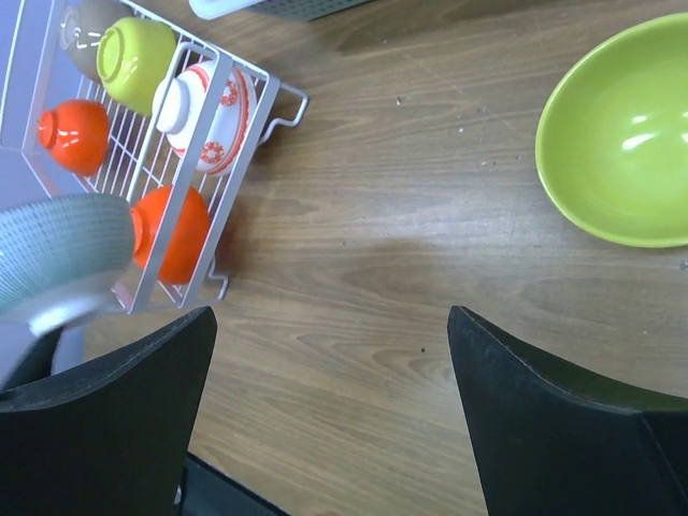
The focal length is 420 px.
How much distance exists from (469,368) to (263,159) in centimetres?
38.4

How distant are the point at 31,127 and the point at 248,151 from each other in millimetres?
542

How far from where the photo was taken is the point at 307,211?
41.7 centimetres

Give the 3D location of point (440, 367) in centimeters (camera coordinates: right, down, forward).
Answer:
(7.3, 8.4, 33.2)

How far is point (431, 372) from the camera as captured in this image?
1.103 feet

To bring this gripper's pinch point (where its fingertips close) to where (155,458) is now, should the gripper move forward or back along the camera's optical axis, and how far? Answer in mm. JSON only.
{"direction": "back", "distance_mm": 46}

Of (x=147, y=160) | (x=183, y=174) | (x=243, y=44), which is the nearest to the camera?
(x=183, y=174)

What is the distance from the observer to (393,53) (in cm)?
36.0

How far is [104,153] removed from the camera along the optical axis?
1.934ft

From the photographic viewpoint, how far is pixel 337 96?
1.302 feet

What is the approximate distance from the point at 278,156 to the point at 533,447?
1.331ft

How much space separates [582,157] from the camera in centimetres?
24.5

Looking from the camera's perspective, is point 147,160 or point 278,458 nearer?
point 278,458

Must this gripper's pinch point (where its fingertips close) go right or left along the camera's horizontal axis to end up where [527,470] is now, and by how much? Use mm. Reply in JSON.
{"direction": "right", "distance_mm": 42}

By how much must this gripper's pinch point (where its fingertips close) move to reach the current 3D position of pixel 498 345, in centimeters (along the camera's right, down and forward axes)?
(4.3, 0.1, -4.7)

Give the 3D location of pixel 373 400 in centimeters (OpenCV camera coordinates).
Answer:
(2.3, 12.3, 36.9)

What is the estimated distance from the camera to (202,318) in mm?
136

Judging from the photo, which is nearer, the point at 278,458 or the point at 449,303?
the point at 449,303

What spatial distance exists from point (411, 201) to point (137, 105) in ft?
1.184

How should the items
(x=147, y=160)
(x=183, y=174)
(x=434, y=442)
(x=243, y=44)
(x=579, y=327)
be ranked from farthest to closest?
(x=147, y=160), (x=243, y=44), (x=183, y=174), (x=434, y=442), (x=579, y=327)

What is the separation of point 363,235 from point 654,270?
0.700ft

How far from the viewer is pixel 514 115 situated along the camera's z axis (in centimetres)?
29.9

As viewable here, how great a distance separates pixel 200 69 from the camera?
379 mm

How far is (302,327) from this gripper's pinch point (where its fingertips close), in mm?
279

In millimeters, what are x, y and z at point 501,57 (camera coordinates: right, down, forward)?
(113, -148, 304)

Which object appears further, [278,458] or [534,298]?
[278,458]

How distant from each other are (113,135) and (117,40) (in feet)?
0.719
